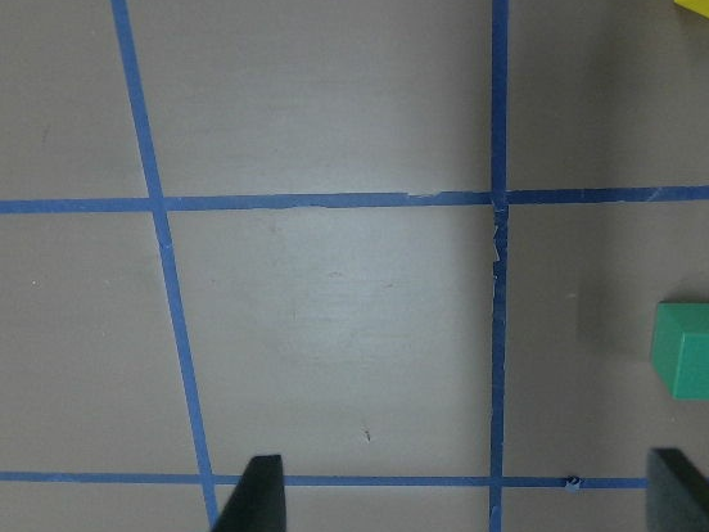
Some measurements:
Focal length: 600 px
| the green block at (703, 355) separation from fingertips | 28.4 centimeters |
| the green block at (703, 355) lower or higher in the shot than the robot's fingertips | higher |
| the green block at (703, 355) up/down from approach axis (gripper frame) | down by 3.5 centimeters |
